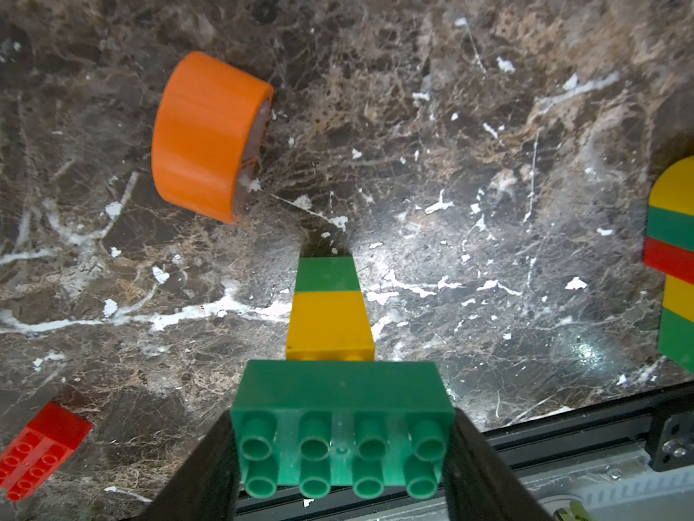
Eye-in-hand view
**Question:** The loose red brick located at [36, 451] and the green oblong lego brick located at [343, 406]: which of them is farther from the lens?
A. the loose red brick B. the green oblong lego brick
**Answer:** A.

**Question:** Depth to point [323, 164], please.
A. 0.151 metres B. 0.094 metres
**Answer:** A.

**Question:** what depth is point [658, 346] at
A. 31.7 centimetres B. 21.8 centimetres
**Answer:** B.

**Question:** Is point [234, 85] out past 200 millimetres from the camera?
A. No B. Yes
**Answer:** A.

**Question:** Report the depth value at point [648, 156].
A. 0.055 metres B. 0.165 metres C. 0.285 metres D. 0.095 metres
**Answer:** B.

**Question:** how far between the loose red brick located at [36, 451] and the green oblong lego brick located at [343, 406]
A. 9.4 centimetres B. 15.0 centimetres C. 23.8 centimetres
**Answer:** C.

